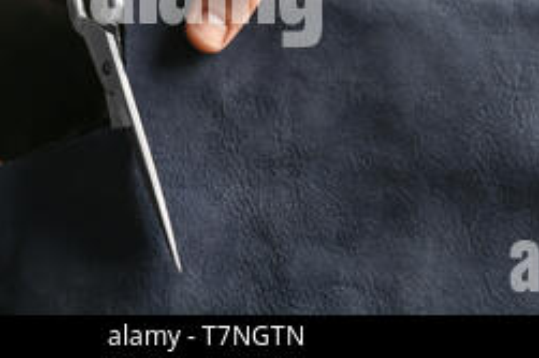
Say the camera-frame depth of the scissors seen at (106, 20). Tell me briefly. The scissors seen at (106, 20) sits 20.3 in from the camera.
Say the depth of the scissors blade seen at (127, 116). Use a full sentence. The scissors blade seen at (127, 116) sits 19.4 in from the camera.
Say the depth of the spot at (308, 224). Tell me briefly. The spot at (308, 224) sits 19.6 in from the camera.
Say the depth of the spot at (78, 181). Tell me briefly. The spot at (78, 181) sits 19.5 in from the camera.
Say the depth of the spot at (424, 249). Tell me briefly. The spot at (424, 249) sits 19.8 in from the camera.
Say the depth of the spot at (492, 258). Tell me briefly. The spot at (492, 258) sits 19.8 in from the camera.
